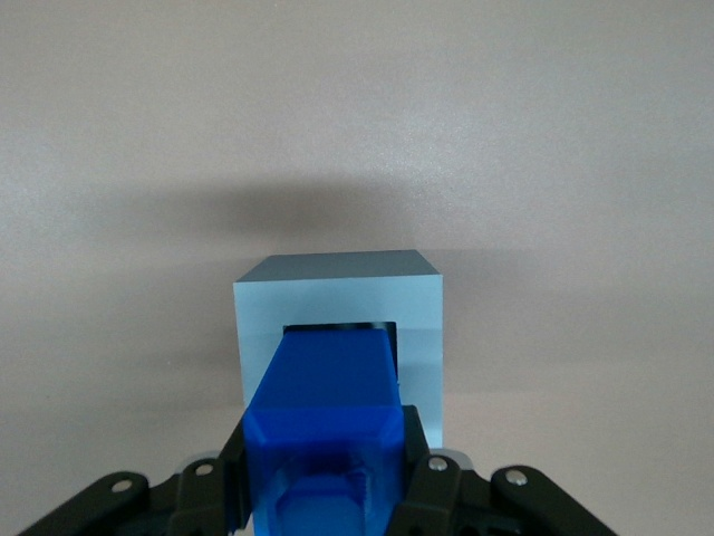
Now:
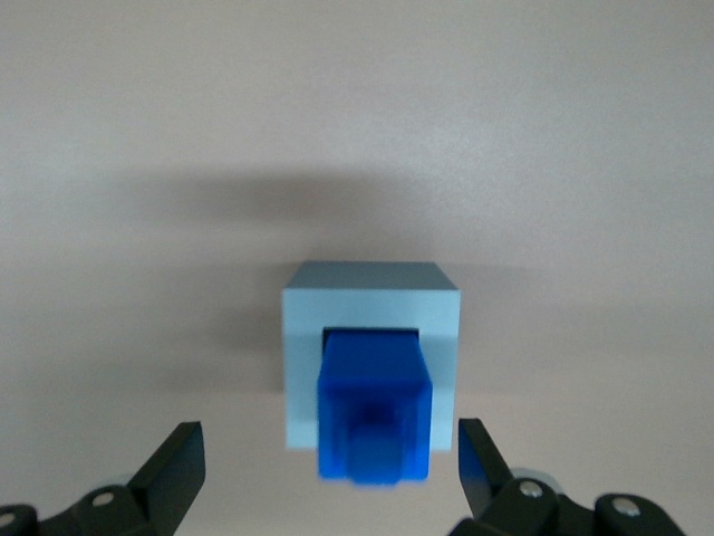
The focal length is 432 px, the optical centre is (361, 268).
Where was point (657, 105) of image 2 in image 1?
[652, 73]
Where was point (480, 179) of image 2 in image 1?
[459, 167]
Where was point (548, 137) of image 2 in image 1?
[532, 116]
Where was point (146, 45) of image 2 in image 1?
[73, 38]
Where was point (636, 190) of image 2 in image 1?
[634, 169]
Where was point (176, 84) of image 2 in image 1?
[111, 81]
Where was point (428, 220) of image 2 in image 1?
[405, 217]
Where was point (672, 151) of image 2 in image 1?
[671, 123]
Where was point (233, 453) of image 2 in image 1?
hidden
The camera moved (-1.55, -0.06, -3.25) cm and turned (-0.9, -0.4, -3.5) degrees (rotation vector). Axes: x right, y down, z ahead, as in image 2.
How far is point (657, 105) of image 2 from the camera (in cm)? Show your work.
Same point in image 1: (652, 73)
Lens distortion: small
Without the rotation = (652, 73) rotated by (0.9, 0.4, 3.5) degrees = (670, 82)
Parallax in y = 82 - 105 = -23 px
Pixels from centre = 82 - 268 = -186 px
Depth = (focal length * move down - pixels from centre * move ahead) / parallax = (432 * (-0.06) - (-186) * (-3.25)) / (-23) = (-25.92 - 604.5) / (-23) = -630.42 / (-23) = 27.4 cm
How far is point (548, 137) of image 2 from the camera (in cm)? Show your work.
Same point in image 1: (532, 116)
Lens distortion: small
Without the rotation = (532, 116) rotated by (0.9, 0.4, 3.5) degrees = (546, 119)
Parallax in y = 119 - 137 = -18 px
Pixels from centre = 119 - 268 = -149 px
Depth = (focal length * move down - pixels from centre * move ahead) / parallax = (432 * (-0.06) - (-149) * (-3.25)) / (-18) = (-25.92 - 484.25) / (-18) = -510.17 / (-18) = 28.3 cm
